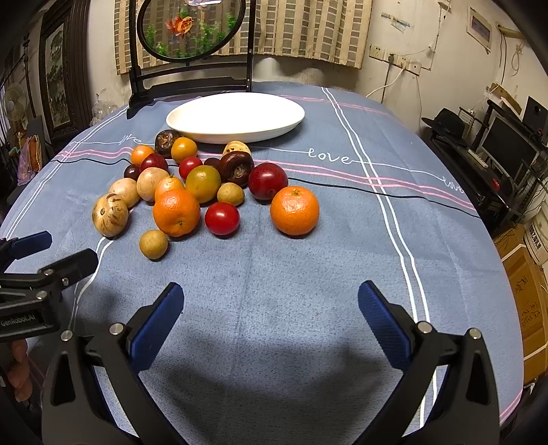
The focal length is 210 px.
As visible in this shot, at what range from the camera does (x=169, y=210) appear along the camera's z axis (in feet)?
0.538

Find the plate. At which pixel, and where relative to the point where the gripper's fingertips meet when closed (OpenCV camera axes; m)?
[236, 118], offset (-0.069, -0.244, 0.245)

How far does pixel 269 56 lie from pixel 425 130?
1.064 metres

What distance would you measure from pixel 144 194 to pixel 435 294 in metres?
0.319

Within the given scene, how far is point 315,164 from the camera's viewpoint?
275 millimetres

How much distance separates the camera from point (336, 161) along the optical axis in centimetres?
28.6

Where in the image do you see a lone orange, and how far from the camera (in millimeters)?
(294, 211), 177 millimeters

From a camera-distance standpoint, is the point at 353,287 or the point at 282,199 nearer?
the point at 353,287

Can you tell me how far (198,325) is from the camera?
0.433 feet

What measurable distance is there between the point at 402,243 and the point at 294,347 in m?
0.153

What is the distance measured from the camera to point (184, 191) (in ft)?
0.577

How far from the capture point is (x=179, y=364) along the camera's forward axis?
110 millimetres

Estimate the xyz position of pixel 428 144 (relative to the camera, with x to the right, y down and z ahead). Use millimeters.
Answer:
(916, -461, 911)

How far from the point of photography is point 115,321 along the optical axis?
0.121 metres

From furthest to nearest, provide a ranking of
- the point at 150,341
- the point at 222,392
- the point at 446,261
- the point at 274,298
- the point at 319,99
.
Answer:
the point at 319,99 → the point at 446,261 → the point at 274,298 → the point at 222,392 → the point at 150,341

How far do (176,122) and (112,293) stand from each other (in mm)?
321

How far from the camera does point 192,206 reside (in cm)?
17.4

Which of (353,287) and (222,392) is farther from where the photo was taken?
(353,287)

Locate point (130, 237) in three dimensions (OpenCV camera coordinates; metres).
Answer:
(-0.144, 0.014, 0.181)
